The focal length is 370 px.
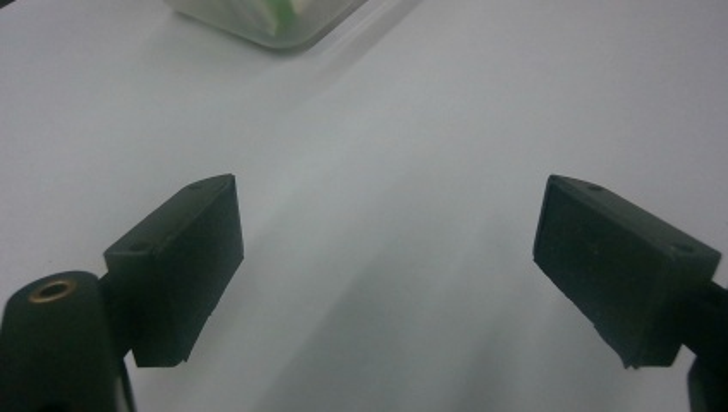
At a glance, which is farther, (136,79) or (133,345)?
(136,79)

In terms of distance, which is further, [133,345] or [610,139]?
[610,139]

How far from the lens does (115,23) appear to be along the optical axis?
0.26 metres

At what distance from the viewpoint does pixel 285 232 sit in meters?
0.14

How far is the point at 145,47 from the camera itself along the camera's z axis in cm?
23.7

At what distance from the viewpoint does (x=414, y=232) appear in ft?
0.45

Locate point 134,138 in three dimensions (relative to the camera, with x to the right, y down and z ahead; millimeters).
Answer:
(-116, -35, 188)

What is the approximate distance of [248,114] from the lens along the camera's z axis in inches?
7.34

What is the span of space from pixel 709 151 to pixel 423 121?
4.31 inches

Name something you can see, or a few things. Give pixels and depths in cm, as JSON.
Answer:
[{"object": "bin", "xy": [273, 21], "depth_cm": 19.0}]

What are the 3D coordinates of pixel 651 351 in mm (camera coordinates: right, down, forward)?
(55, 28, 70)

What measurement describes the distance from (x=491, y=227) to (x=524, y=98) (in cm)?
7.1

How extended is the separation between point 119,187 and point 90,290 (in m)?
0.13

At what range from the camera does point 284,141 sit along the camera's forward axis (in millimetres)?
172

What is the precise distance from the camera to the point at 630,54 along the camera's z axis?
17.5 centimetres

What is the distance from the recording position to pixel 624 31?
0.18m

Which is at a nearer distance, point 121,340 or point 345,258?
point 121,340

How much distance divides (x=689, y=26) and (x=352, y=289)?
20.6 centimetres
